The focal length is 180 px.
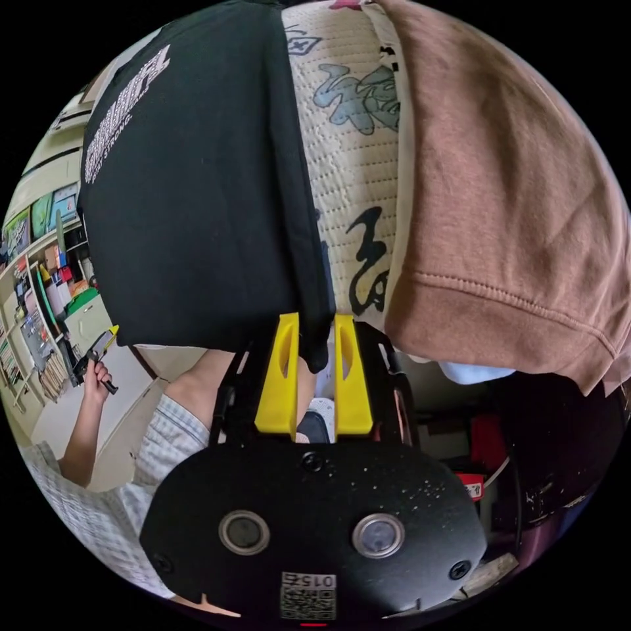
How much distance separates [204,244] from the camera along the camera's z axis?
13.4cm

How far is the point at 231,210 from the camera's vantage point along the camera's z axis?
0.119 m

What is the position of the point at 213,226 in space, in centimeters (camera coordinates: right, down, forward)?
(-8.4, -7.7, 12.7)

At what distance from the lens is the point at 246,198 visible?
114 millimetres

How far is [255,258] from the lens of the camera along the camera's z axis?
137mm

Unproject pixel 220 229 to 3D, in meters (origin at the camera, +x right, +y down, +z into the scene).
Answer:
(-0.078, -0.074, 0.128)

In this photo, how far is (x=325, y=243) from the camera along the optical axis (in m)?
0.129

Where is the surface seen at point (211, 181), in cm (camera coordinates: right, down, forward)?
(-8.3, -10.9, 10.6)

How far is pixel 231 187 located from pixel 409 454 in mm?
182

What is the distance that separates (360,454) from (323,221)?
5.23 inches

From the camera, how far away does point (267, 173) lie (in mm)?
103

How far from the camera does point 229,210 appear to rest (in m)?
0.120

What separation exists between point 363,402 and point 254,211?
0.459 feet

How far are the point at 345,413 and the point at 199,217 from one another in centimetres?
17.3

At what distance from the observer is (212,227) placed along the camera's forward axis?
127 millimetres

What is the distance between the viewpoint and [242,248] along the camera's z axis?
0.134 metres
